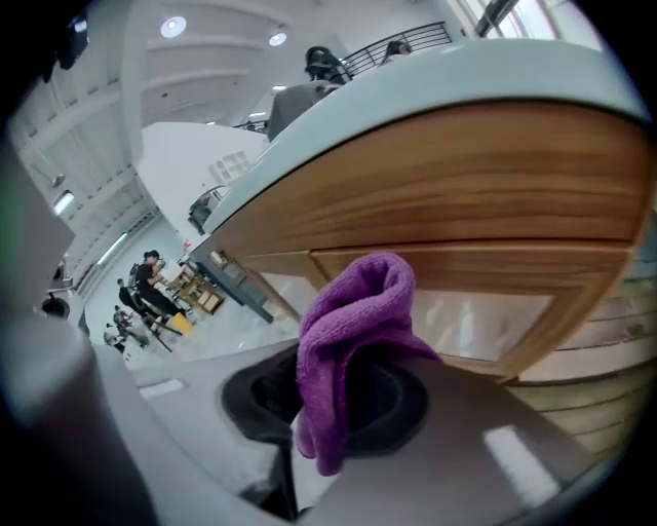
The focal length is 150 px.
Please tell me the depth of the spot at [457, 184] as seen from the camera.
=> About 6.2 cm from the camera.
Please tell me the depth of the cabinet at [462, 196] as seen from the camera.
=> About 6.4 cm from the camera.
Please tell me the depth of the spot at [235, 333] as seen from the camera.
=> About 125.5 cm from the camera.
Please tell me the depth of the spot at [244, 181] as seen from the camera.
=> About 13.6 cm from the camera.
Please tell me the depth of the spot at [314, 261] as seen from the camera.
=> About 17.3 cm from the camera.
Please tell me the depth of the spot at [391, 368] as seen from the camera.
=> About 6.3 cm from the camera.
